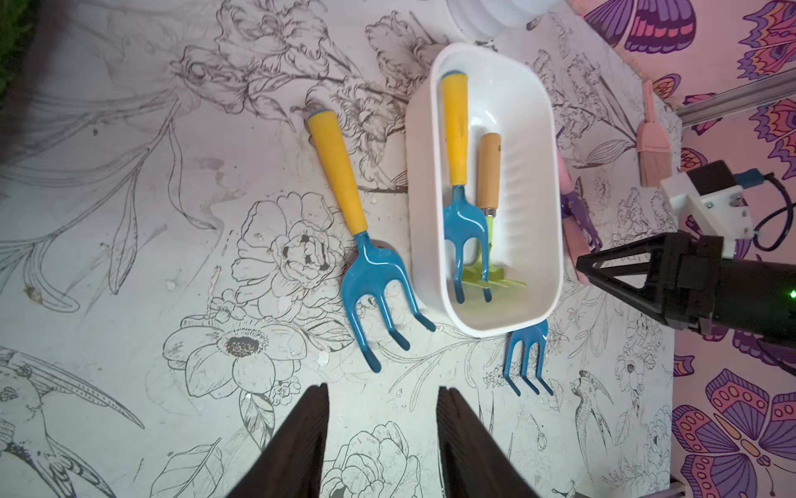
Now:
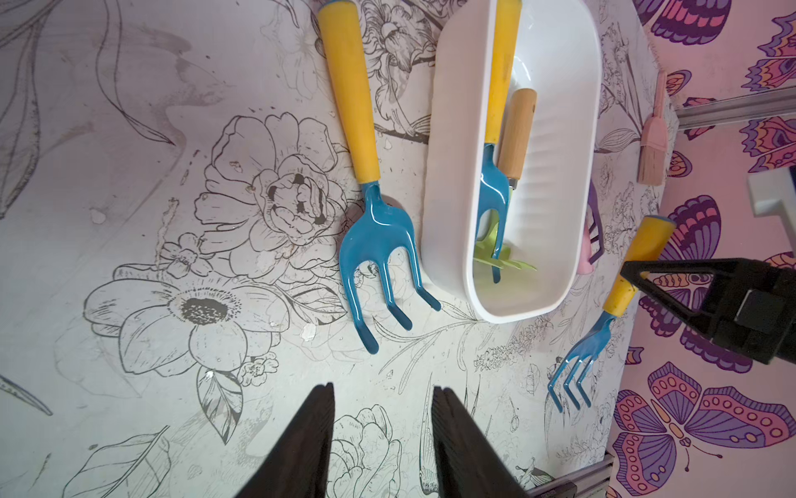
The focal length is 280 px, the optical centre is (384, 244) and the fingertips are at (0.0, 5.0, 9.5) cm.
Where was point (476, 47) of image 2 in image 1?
[428, 119]
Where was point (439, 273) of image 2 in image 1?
[431, 298]
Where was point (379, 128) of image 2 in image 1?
[365, 189]
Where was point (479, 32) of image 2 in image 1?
[429, 108]
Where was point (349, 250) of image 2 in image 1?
[349, 288]
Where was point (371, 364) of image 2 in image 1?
[380, 384]
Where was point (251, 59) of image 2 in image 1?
[264, 161]
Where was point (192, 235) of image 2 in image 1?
[230, 290]
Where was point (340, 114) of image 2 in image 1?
[331, 185]
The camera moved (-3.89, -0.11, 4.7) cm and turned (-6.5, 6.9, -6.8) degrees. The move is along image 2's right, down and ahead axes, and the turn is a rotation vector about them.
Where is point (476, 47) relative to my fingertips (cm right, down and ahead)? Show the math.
Match in image 1: (428, 119)
Lens distortion: small
Corrected for the turn = (428, 119) rotated by (6.5, -6.9, 6.8) degrees = (413, 86)
Parallax in x = 413 - 476 = -63 px
Pixels from centre = 413 - 384 = 29 px
Depth = (focal length × move right - pixels from centre × move ahead) / parallax = (280 × (-3.89) - 29 × 4.7) / (-63) = (-1089.2 - 136.3) / (-63) = -1225.5 / (-63) = 19.5 cm
Right of the camera ≈ 6.4 cm
Down from the camera ≈ -12.9 cm
Offset = (right, down, depth) - fingertips = (6.4, -12.9, 19.5) - (0.0, 5.0, 9.5) = (6.4, -17.9, 10.0) cm
Between the fingers? no
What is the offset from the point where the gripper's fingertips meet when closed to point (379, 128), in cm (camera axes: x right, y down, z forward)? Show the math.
Match in image 1: (365, 189)
Lens distortion: small
Corrected for the turn = (365, 189) rotated by (6.5, -6.9, 6.8) degrees = (339, 150)
Parallax in x = 339 - 379 = -40 px
Pixels from centre = 339 - 384 = -45 px
Depth = (focal length × move right - pixels from centre × move ahead) / parallax = (280 × (-3.89) - (-45) × 4.7) / (-40) = (-1089.2 - (-211.5)) / (-40) = -877.7 / (-40) = 21.9 cm
Right of the camera ≈ -0.4 cm
Down from the camera ≈ -8.5 cm
Offset = (right, down, depth) - fingertips = (-0.4, -8.5, 21.9) - (0.0, 5.0, 9.5) = (-0.4, -13.5, 12.4) cm
Between the fingers? no
